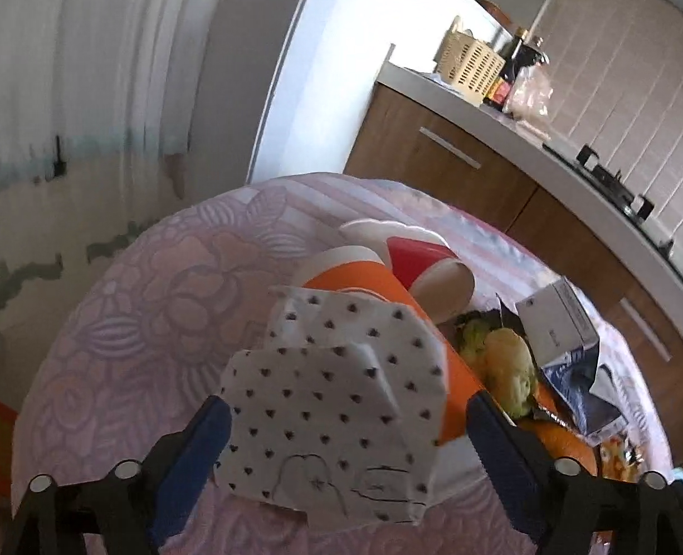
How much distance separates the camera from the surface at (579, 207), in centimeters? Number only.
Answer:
43.9
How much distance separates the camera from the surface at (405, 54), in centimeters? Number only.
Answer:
62.0
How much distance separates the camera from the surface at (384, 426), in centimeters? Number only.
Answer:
9.7
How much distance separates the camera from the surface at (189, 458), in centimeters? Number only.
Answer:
7.5
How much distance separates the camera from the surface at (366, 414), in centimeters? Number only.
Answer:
9.8
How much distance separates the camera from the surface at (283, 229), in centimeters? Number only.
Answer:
23.6
